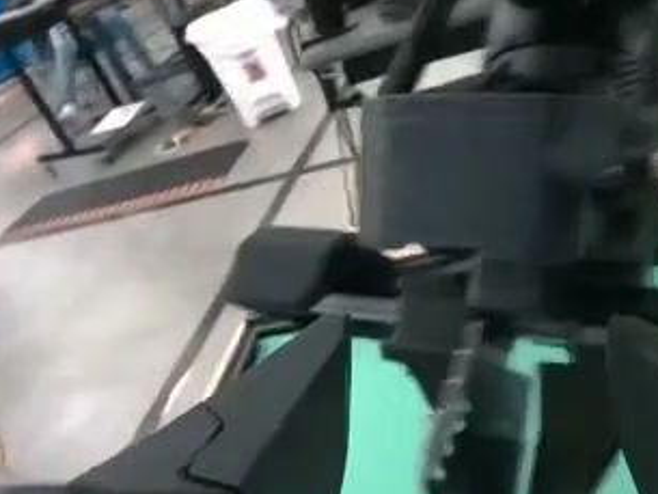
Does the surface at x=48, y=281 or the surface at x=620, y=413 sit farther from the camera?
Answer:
The surface at x=48, y=281
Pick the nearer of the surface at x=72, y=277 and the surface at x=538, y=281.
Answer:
The surface at x=538, y=281
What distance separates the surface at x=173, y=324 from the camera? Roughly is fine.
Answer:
2.6 m
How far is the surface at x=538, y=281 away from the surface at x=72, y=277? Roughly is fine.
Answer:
3.3 m
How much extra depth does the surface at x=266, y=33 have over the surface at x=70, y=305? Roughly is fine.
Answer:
0.6 m
